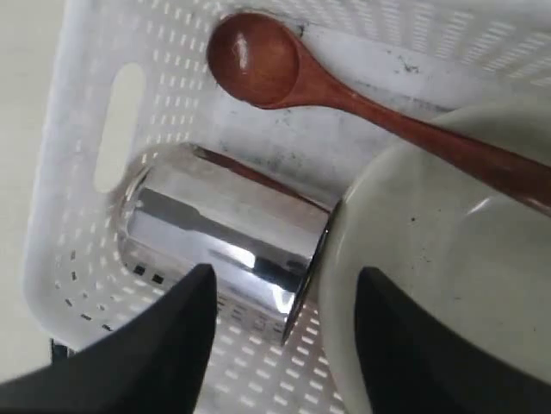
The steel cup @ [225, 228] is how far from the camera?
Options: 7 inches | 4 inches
7 inches
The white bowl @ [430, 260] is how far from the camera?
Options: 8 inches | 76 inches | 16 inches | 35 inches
8 inches
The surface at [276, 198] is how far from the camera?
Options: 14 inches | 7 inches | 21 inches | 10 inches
7 inches
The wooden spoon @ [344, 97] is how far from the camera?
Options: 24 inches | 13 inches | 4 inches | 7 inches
7 inches
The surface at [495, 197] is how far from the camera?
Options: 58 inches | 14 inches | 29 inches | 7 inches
7 inches
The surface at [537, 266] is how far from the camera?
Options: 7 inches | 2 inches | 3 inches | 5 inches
7 inches
